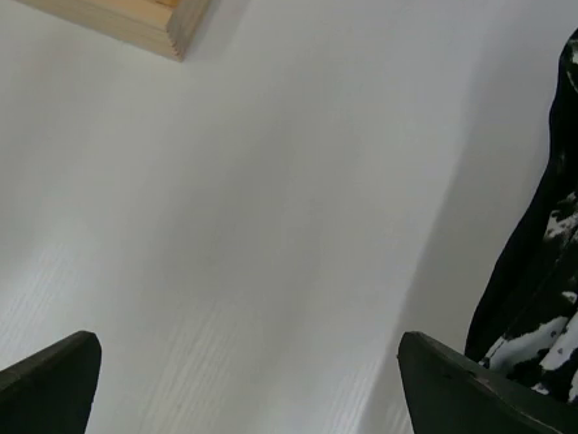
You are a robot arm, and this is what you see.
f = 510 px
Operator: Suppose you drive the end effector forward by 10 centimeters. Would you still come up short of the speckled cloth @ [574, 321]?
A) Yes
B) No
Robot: B
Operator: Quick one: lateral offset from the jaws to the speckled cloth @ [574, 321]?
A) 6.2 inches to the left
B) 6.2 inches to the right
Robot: B
